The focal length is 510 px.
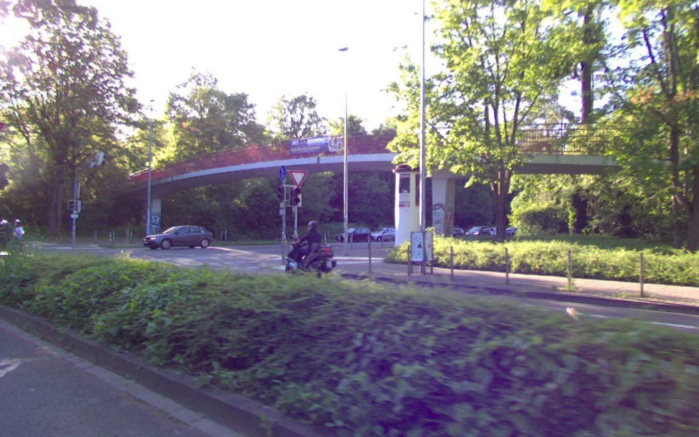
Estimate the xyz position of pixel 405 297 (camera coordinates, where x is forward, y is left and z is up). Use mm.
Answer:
(11742, -1288, -1764)

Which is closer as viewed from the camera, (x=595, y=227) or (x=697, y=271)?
(x=697, y=271)

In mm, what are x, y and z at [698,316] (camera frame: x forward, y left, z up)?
(9180, -6398, -1746)

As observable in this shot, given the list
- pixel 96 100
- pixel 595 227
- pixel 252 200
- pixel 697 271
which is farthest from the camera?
pixel 252 200

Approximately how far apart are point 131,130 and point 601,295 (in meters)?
40.8

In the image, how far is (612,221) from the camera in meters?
28.3

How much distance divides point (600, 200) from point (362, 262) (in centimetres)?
1430

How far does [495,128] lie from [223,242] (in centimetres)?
3335

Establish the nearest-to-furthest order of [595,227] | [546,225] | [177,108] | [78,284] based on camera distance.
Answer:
[78,284], [595,227], [546,225], [177,108]

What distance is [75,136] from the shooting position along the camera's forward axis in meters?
41.0

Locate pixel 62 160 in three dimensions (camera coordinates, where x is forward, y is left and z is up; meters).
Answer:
(40.12, 22.20, 4.37)

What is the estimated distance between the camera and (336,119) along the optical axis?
66.5 m

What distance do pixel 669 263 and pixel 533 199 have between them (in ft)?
73.9

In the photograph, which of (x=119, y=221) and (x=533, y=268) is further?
(x=119, y=221)

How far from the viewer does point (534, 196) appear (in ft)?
125

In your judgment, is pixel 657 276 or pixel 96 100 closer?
pixel 657 276

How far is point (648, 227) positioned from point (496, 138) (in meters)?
13.8

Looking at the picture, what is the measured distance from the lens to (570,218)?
1231 inches

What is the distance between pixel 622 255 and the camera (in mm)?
14483

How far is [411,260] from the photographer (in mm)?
18556

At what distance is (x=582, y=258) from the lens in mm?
14566

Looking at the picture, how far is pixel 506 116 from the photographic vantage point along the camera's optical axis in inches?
791

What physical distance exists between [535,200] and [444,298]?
29.9 meters
